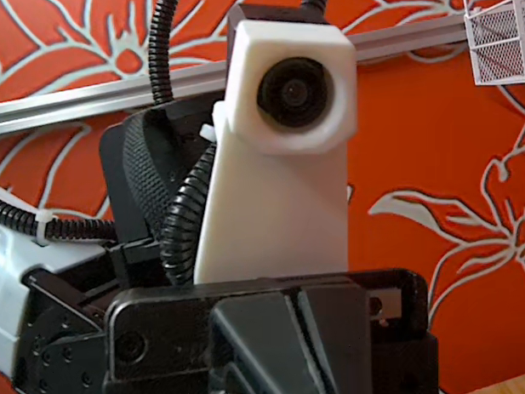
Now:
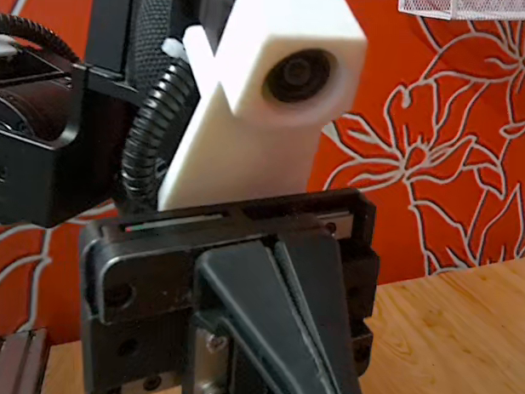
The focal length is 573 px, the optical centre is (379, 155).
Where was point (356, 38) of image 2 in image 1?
moved
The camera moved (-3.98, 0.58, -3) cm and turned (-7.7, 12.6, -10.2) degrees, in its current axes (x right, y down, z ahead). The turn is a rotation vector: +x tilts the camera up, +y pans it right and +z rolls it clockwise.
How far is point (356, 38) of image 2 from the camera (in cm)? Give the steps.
Same point in image 1: it moved, so can't triangulate
Depth: about 15.5 cm
